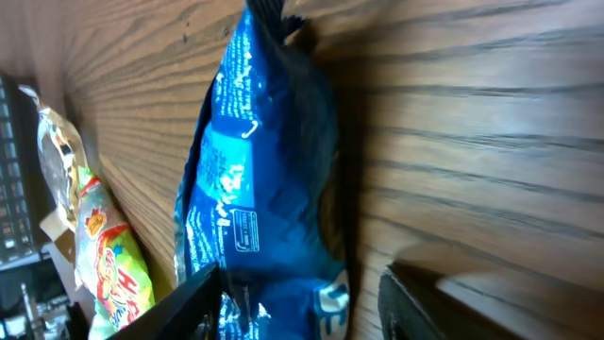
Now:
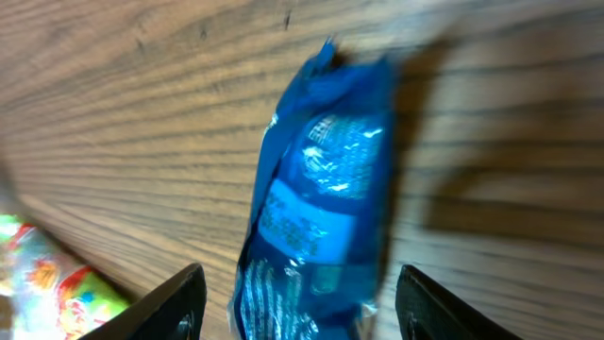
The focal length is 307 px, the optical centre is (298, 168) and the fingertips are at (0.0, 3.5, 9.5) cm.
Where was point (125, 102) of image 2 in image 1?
[168, 85]
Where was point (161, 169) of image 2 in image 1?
[184, 149]
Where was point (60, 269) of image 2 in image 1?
[106, 221]
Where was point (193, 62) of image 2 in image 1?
[216, 55]
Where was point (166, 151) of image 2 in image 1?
[189, 134]
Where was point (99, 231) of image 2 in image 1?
[139, 196]
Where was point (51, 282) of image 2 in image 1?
[98, 230]
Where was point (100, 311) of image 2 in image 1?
[124, 264]
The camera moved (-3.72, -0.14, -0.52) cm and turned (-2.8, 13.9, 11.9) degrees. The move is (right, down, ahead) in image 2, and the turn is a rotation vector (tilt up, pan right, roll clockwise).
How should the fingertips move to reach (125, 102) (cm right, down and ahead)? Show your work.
Same point in image 1: (168, 85)
Lens distortion: small
With the camera's turn undone = (168, 85) rotated by (2.8, -13.9, -11.9) degrees = (46, 96)
Shift in x = 46 - 125 = -79 px
Pixels from centre = 46 - 298 = -252 px
Depth = (focal length · move right - pixels from centre · move ahead) / shift = (307 · (-3.72) - (-252) · (-0.52)) / (-79) = (-1142.04 - 131.04) / (-79) = -1273.08 / (-79) = 16.1 cm
Right of the camera = (x - centre x) · depth / focal length = (125 - 298) · 16.1 / 307 = -9.1 cm
Down from the camera = (y - centre y) · depth / focal length = (102 - 168) · 16.1 / 307 = -3.5 cm
Offset = (right, down, depth) - fingertips = (-9.1, -3.5, 16.1) - (0.0, 3.5, 9.5) = (-9.1, -7.0, 6.6) cm
Is that point where the fingertips would close? no
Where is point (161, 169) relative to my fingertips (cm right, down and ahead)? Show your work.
Same point in image 1: (184, 149)
Lens distortion: small
With the camera's turn undone = (184, 149) rotated by (2.8, -13.9, -11.9) degrees = (85, 166)
Shift in x = 85 - 161 = -76 px
Pixels from centre = 85 - 298 = -213 px
Depth = (focal length · move right - pixels from centre · move ahead) / shift = (307 · (-3.72) - (-213) · (-0.52)) / (-76) = (-1142.04 - 110.76) / (-76) = -1252.8 / (-76) = 16.5 cm
Right of the camera = (x - centre x) · depth / focal length = (161 - 298) · 16.5 / 307 = -7.4 cm
Down from the camera = (y - centre y) · depth / focal length = (169 - 168) · 16.5 / 307 = 0.1 cm
Offset = (right, down, depth) - fingertips = (-7.4, 0.1, 16.5) - (0.0, 3.5, 9.5) = (-7.4, -3.4, 7.0) cm
Is that point where the fingertips would close? no
